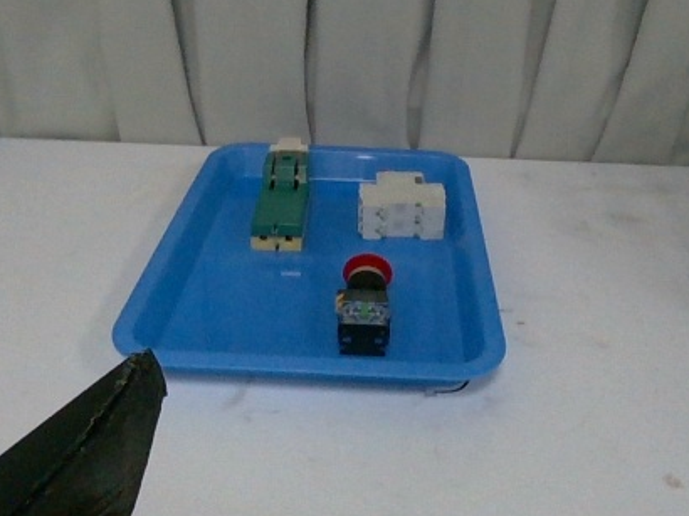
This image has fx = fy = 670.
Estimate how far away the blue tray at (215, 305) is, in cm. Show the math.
Actual size ≈ 26.0 cm
Edges: (154, 254), (490, 272)
Size in pixels = √((490 - 154)² + (272 - 254)²) = 336 px
Depth = focal length × actual size / size in pixels = 670 × 26.0 / 336 = 51.8 cm
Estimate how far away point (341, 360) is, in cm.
43.3
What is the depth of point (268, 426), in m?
0.421
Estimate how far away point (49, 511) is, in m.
0.071
